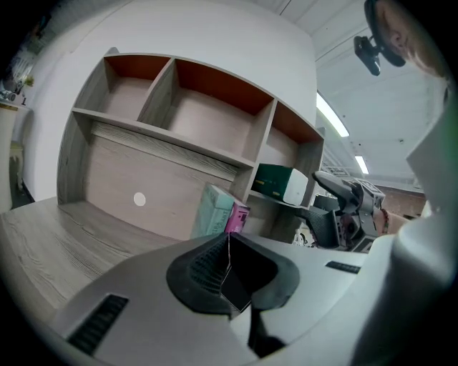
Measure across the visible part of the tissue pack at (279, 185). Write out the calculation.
Physical span ≈ 7.3 cm
Endpoints: (275, 199), (286, 166)
Apparent span = √((286 − 275)² + (199 − 166)²) = 35 px
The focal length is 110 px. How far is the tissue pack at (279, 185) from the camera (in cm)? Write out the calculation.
Depth = focal length × physical span / apparent span = 110 × 7.3 / 35 = 22.9 cm
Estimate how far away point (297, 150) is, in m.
0.438
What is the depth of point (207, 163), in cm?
34.4
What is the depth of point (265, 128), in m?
0.252
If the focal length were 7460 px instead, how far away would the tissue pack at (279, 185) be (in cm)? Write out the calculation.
Depth = focal length × physical span / apparent span = 7460 × 7.3 / 35 = 1555.9 cm
